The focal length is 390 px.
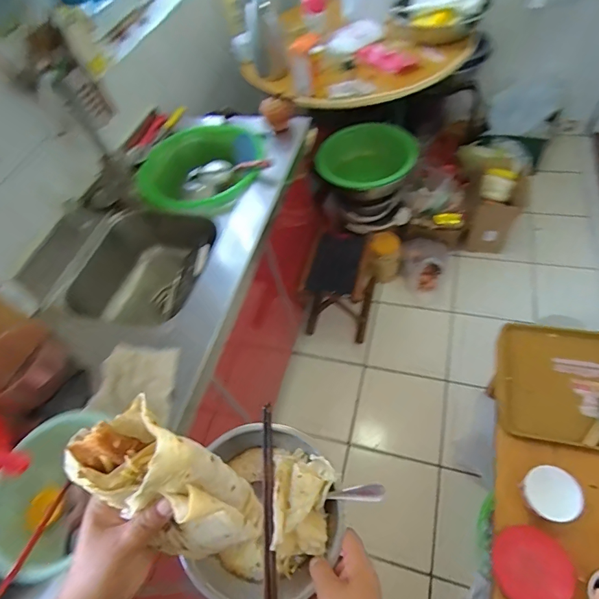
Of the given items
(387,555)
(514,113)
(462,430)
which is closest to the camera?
(387,555)

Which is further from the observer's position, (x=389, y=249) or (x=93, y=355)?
(x=389, y=249)

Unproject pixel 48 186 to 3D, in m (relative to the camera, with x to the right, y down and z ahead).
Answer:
(-0.646, -0.292, 1.010)

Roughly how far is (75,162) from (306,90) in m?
0.73

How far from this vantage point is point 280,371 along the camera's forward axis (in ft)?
5.30

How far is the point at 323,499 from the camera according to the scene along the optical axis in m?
0.45

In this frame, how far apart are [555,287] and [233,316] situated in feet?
4.51

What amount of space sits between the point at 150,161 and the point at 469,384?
1.36 meters

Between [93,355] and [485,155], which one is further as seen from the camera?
[485,155]

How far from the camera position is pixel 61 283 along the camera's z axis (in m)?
1.01

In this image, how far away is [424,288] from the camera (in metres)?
1.70

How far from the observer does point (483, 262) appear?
1.76 metres

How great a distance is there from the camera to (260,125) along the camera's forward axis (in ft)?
3.93

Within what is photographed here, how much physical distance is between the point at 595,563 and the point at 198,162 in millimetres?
1448

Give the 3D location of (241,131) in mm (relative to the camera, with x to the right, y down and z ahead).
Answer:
(-181, -524, 1218)

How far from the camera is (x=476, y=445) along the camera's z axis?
133.0cm

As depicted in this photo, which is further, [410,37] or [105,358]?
[410,37]

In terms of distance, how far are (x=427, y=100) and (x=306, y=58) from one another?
1197 millimetres

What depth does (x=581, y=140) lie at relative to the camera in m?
1.90

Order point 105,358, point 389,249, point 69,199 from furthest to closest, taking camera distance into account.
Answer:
point 389,249
point 69,199
point 105,358

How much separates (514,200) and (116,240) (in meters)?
1.57

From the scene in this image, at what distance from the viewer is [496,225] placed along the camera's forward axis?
5.646 ft

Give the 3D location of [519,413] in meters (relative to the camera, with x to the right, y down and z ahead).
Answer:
(0.562, 0.292, 1.000)
